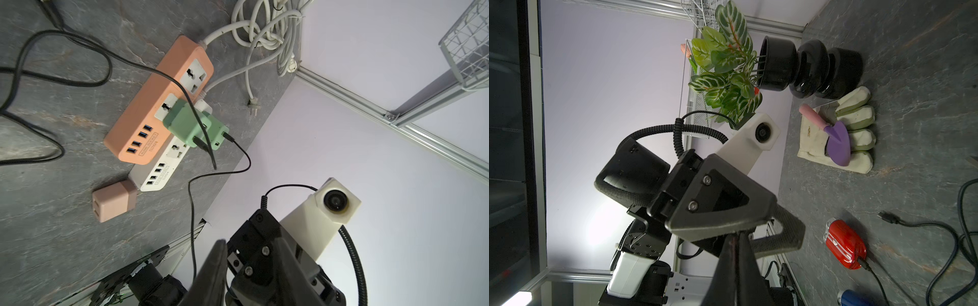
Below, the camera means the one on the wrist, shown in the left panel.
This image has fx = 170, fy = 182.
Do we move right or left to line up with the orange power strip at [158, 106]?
Left.
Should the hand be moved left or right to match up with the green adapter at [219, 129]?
Left.
